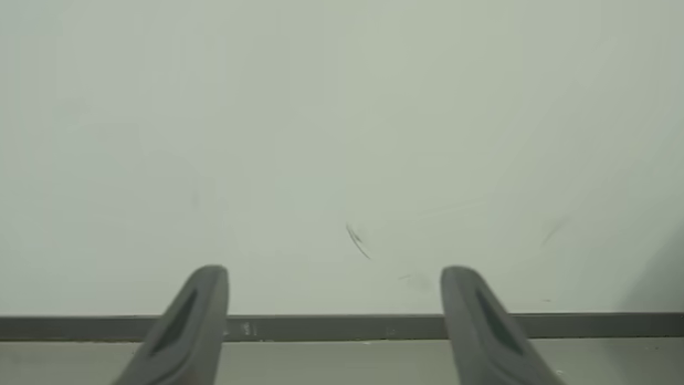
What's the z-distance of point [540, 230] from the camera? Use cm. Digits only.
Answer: 68.3
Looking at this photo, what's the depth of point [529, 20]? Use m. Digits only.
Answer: 0.551
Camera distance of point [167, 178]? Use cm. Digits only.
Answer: 63.7
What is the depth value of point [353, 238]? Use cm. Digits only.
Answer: 68.7
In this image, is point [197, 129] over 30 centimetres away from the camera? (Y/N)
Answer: Y
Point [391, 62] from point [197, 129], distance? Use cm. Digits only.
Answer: 22.6
